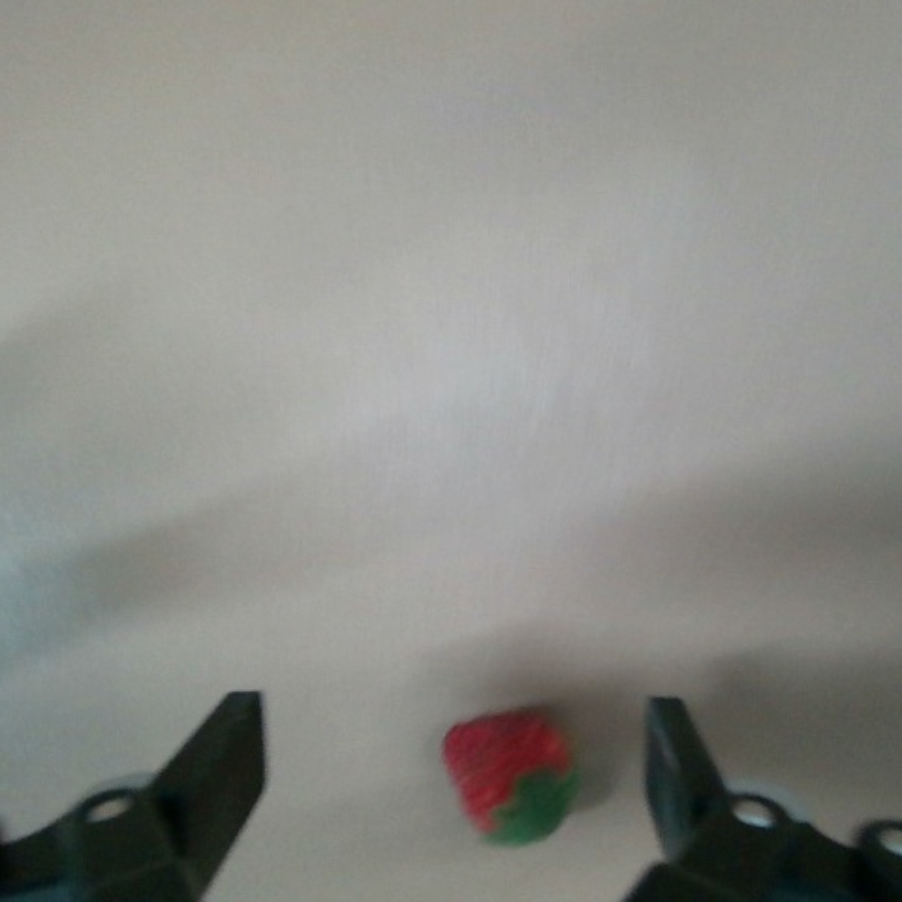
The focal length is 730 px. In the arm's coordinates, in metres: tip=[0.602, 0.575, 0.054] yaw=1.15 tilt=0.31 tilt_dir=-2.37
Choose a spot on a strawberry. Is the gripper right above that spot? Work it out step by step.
Strawberry: pixel (508, 760)
Going straight down, the gripper lands at: (522, 657)
Gap right in the image ≈ -0.001 m
Gap up in the image ≈ -0.023 m
Image right, in the arm's axes = (cos(yaw), sin(yaw)) = (cos(1.15), sin(1.15)) = (0.408, 0.913)
Image up, in the arm's axes = (-sin(yaw), cos(yaw)) = (-0.913, 0.408)
Move = gap right * image right + gap up * image up = -0.001 * (0.408, 0.913) + (-0.023) * (-0.913, 0.408) = (0.021, -0.010) m
Goal = tip + move = (0.602, 0.575) + (0.021, -0.010) = (0.623, 0.565) m
Length of the move = sqrt(0.021^2 + (-0.010)^2) = 0.023 m
Lined up (within 0.02 m)? 0.023 >= 0.02, so no
